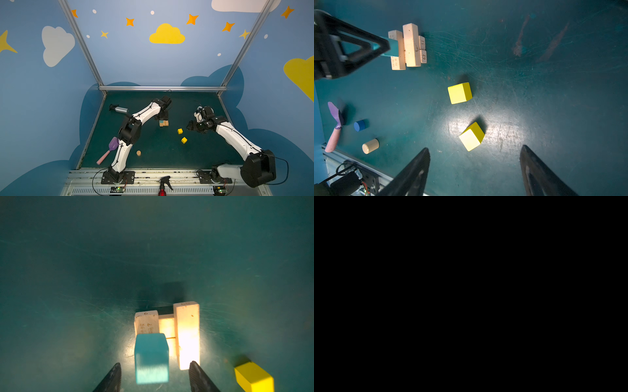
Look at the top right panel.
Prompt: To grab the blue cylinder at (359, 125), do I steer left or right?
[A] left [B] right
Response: A

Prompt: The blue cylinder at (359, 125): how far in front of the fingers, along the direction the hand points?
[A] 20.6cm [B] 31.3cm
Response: A

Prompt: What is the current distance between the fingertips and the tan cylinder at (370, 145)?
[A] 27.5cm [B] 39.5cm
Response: B

